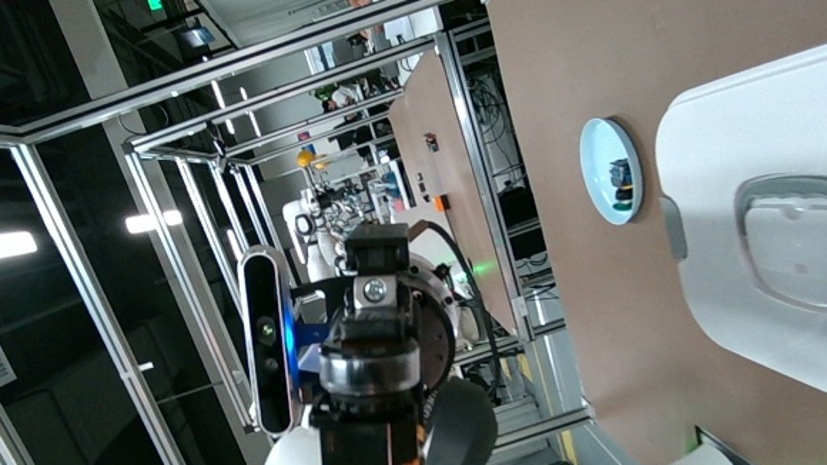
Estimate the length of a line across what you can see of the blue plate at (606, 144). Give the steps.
Actual span ~ 17.4 cm
Opposite edges: (598, 119), (624, 221)
Span in pixels = sqrt((624 - 598)**2 + (221 - 119)**2) = 105 px
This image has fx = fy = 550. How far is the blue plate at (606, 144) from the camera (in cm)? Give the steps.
Distance from the camera = focal length * actual span / span in pixels = 550 * 17.4 / 105 = 91.1 cm
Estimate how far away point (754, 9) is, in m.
0.539
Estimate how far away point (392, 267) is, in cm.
33.3
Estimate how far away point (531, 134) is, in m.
1.284
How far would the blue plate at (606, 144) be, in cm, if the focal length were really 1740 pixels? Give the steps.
Distance from the camera = focal length * actual span / span in pixels = 1740 * 17.4 / 105 = 288.3 cm
